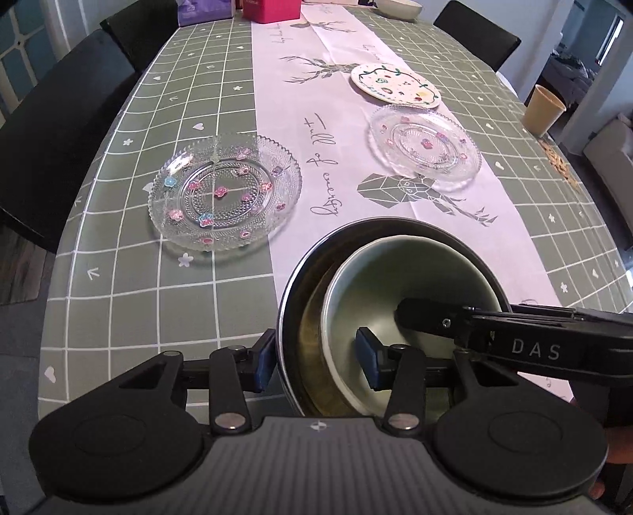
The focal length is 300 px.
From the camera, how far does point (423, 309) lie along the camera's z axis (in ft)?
0.495

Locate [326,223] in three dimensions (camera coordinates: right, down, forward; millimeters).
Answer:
(8, -37, 266)

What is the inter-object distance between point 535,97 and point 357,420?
1.998 ft

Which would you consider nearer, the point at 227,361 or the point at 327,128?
the point at 227,361

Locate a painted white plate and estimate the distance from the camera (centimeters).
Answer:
(396,85), 40.3 centimeters

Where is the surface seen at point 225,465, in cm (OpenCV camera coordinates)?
(-1.8, 4.0, 4.7)

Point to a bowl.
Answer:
(397, 8)

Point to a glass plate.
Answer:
(225,198)

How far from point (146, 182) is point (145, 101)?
0.654 feet

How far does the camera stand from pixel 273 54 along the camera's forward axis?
43.9 centimetres

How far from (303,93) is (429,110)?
18.8 centimetres

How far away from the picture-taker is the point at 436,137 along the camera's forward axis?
34.9 centimetres

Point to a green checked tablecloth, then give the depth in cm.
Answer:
(158, 297), 21.9 cm

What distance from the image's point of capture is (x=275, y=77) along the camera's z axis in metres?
0.392

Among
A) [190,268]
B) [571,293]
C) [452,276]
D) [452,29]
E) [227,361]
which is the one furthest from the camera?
[452,29]

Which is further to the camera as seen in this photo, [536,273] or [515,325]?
[536,273]

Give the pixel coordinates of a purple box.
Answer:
(203, 10)

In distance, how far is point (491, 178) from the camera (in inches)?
12.90

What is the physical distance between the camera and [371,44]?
1.655 feet

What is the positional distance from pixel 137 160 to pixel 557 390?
52.9 centimetres

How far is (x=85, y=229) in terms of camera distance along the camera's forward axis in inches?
9.28

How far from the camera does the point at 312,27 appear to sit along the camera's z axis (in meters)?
0.534

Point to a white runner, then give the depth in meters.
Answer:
(336, 190), 0.286 meters
